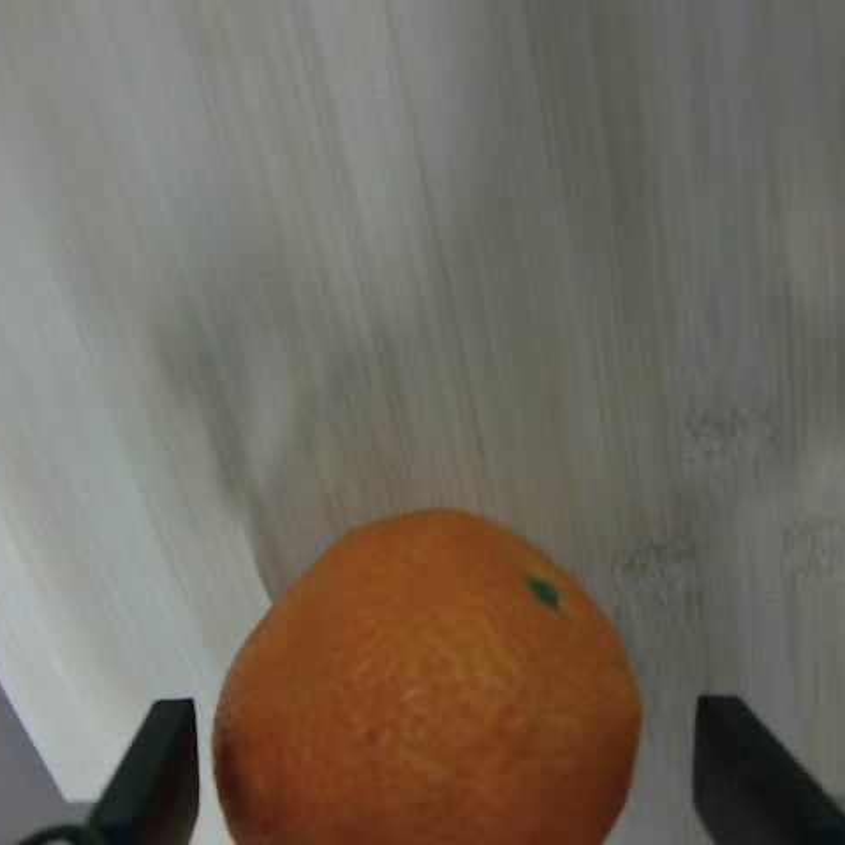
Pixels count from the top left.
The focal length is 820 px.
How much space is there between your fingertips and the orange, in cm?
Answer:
The orange is 4.4 centimeters away.
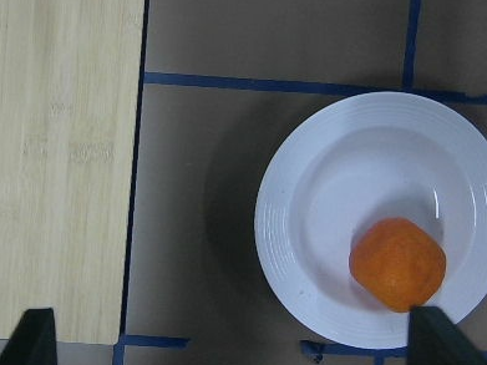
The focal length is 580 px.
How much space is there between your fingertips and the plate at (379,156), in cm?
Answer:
The plate at (379,156) is 39.1 centimeters away.
